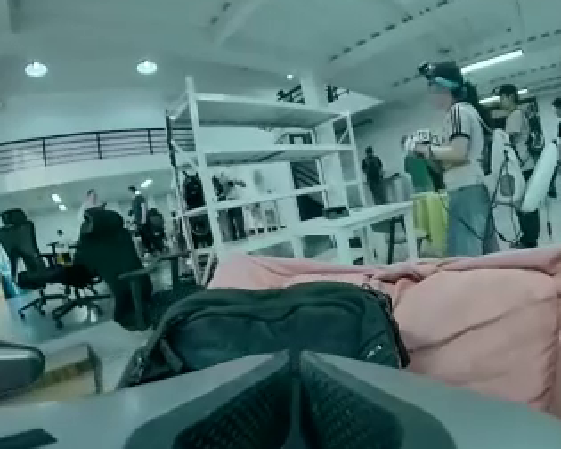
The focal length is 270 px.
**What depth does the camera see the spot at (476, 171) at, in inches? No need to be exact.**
Its depth is about 49 inches.

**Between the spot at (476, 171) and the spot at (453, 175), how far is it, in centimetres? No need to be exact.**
Looks like 13 centimetres.

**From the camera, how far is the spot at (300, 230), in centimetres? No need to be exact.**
It's roughly 201 centimetres from the lens.

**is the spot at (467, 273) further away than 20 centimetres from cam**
yes

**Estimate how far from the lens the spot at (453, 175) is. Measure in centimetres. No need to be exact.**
The camera is 133 centimetres from the spot at (453, 175).

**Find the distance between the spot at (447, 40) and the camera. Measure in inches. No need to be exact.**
Close to 122 inches.

